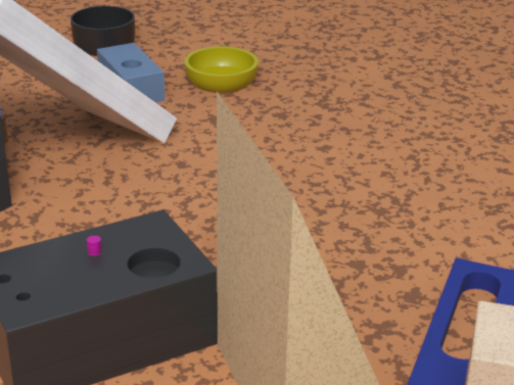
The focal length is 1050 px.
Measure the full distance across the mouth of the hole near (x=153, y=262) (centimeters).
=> 3 cm
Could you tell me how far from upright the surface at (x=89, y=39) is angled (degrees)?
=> 2°
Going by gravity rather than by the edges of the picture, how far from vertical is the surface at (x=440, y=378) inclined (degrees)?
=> 90°
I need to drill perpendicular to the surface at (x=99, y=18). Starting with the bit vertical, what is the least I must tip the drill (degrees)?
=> 88°
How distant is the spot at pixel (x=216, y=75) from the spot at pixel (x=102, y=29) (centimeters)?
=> 12 cm
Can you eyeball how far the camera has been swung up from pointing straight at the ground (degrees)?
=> 60°
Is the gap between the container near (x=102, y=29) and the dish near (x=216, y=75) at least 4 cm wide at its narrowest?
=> yes
